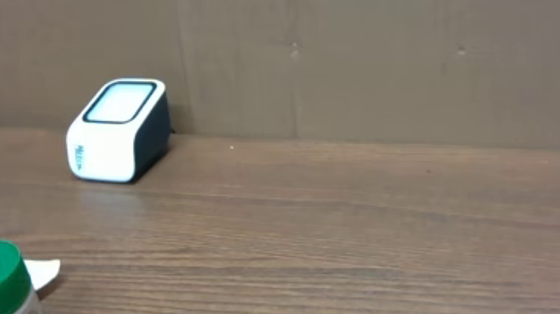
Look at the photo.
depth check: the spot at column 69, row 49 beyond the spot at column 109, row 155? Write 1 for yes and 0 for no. 1
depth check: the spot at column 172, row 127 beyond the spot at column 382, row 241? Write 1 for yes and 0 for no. 1
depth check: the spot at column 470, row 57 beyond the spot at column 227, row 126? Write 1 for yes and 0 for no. 0
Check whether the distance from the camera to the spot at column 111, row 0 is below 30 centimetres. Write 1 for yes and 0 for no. 0
